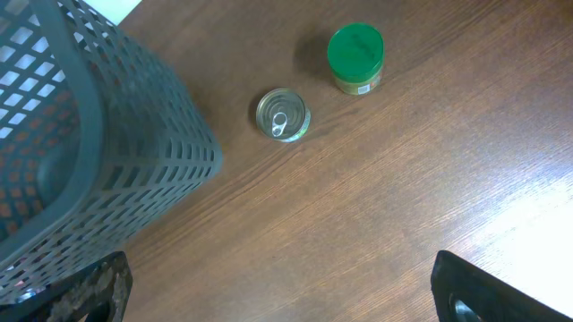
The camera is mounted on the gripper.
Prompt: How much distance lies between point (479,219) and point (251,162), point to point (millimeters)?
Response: About 327 millimeters, straight-line.

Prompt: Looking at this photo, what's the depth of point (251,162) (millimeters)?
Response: 465 millimeters or so.

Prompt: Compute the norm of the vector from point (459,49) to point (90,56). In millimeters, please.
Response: About 431 millimeters, straight-line.

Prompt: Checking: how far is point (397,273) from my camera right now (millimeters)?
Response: 395 millimeters from the camera.

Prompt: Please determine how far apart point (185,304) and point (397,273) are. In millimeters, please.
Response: I'd say 345 millimeters.

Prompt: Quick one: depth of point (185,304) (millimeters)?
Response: Roughly 486 millimeters.

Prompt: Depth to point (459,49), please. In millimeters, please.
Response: The depth is 388 millimeters.

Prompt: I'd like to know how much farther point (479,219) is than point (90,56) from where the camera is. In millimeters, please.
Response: Depth difference is 120 millimeters.

